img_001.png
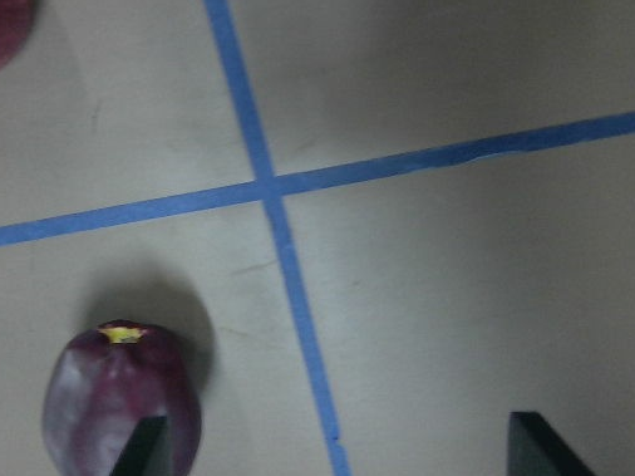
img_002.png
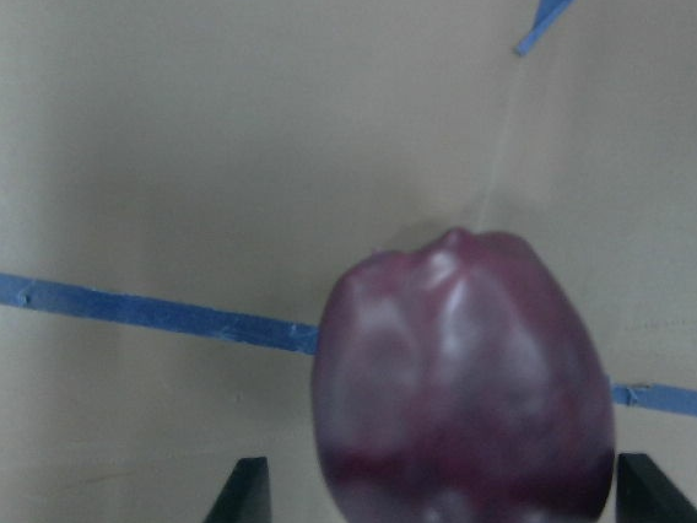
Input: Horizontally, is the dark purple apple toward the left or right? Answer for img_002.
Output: right
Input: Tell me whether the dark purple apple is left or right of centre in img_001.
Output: left
